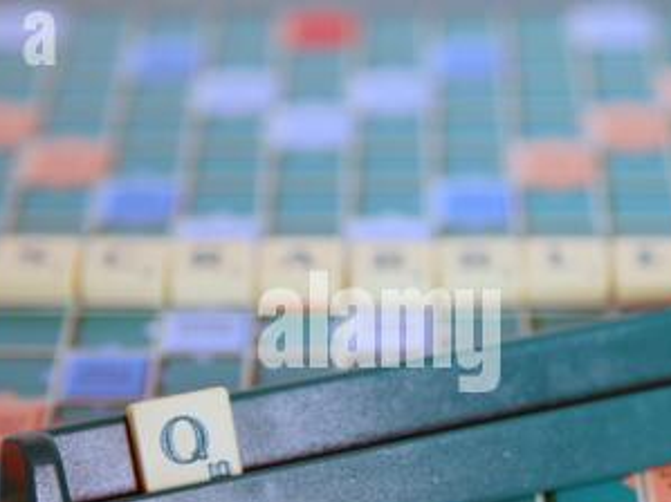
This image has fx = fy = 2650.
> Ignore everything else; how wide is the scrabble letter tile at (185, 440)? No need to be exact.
It measures about 2 cm.
